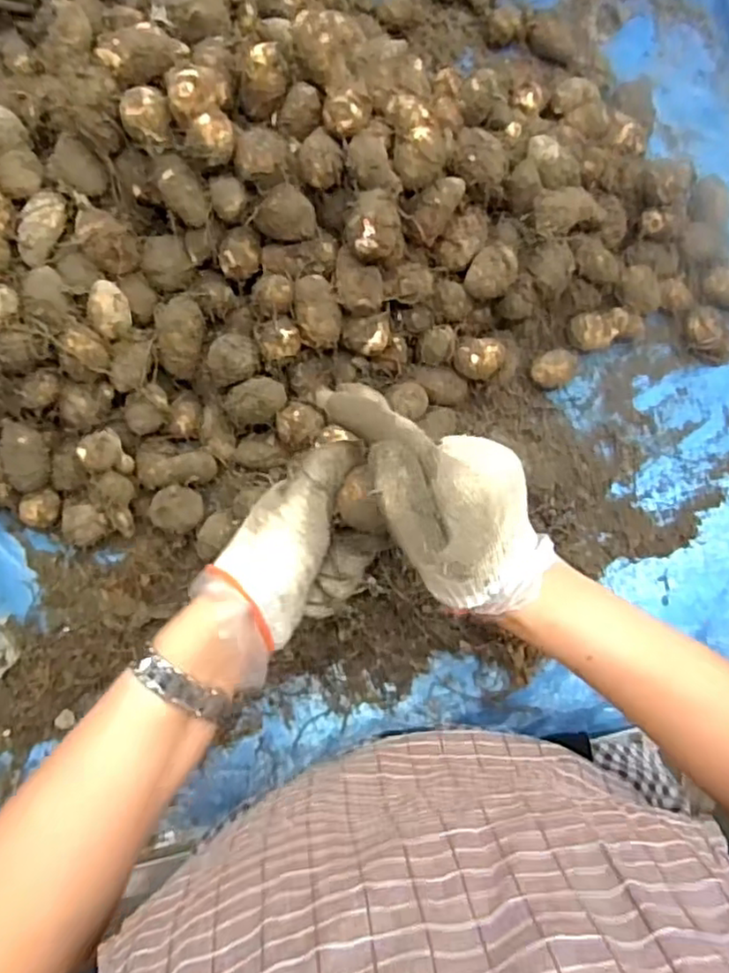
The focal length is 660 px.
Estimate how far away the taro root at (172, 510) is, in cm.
58.0
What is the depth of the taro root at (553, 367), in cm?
62.3
